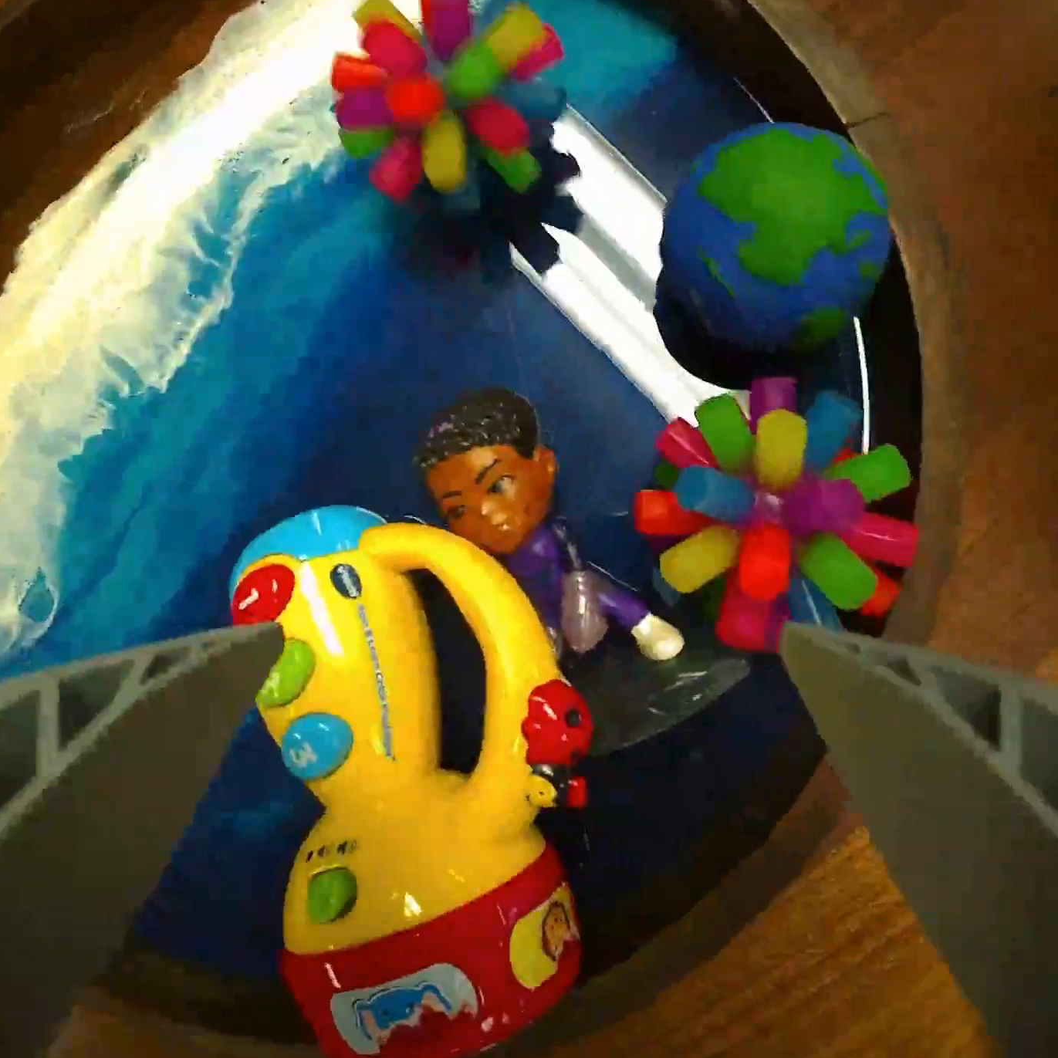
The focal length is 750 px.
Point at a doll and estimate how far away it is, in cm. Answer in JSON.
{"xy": [508, 508], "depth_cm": 20.4}
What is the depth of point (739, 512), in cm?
18.7
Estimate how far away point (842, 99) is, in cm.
21.4
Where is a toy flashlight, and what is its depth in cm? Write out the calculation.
Position in the image: (418, 798)
Endpoints: (392, 523), (466, 1055)
Size in pixels = √((466 - 392)² + (1055 - 523)²) = 537 px
Actual size ≈ 13.0 cm
Depth = focal length × actual size / size in pixels = 750 × 13.0 / 537 = 18.2 cm
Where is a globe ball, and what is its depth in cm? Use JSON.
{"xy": [775, 232], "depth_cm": 18.1}
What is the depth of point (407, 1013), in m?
0.154
